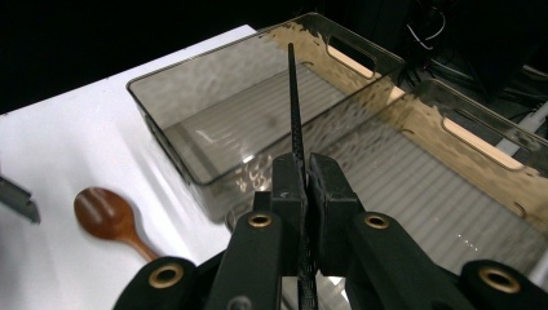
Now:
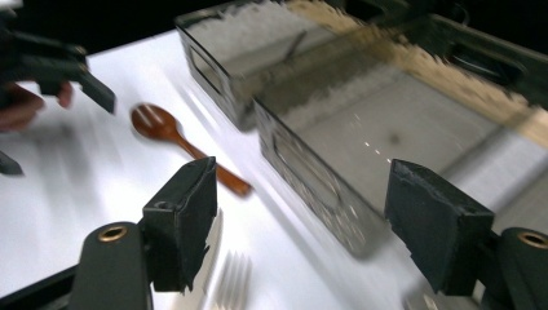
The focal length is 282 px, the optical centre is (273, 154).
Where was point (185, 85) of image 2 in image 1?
[144, 150]
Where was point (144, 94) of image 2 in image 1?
[93, 165]
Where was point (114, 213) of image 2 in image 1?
out of view
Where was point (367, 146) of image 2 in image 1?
hidden
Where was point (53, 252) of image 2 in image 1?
out of view
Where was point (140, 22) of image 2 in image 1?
[94, 46]
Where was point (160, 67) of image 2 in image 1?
[115, 123]
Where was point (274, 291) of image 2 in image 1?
out of view
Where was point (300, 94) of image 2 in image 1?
hidden
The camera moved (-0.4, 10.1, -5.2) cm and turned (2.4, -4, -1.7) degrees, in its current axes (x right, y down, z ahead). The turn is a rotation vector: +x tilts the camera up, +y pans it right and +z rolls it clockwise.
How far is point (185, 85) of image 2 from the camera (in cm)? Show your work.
Same point in image 1: (144, 150)
Lens distortion: small
With the camera's turn undone = (144, 150) rotated by (-2.4, 4, 1.7) degrees = (167, 158)
Disparity in y = 158 - 85 = 73 px
Pixels from centre = 158 - 154 = 4 px
Depth = (focal length × move down - pixels from centre × move ahead) / disparity = (282 × 10.1 - 4 × (-5.2)) / 73 = (2848.2 - (-20.8)) / 73 = 2869 / 73 = 39.3 cm
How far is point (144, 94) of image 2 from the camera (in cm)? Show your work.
Same point in image 1: (93, 165)
Lens distortion: small
With the camera's turn undone = (93, 165) rotated by (-2.4, 4, 1.7) degrees = (119, 171)
Disparity in y = 171 - 94 = 77 px
Pixels from centre = 171 - 154 = 17 px
Depth = (focal length × move down - pixels from centre × move ahead) / disparity = (282 × 10.1 - 17 × (-5.2)) / 77 = (2848.2 - (-88.4)) / 77 = 2936.6 / 77 = 38.1 cm
